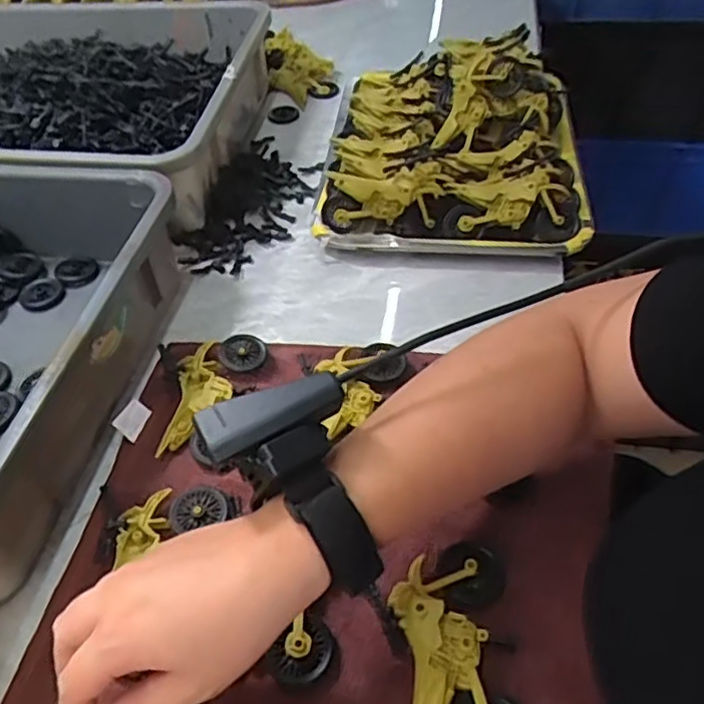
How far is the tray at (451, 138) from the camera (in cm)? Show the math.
Edges: (311, 222), (594, 220)
Real size ≈ 29.5 cm
Size in the image = sqrt((594 - 311)^2 + (222 - 220)^2) = 283 px
Focal length ≈ 660 px
Distance = focal length * real size / size in the image = 660 * 29.5 / 283 = 68.8 cm
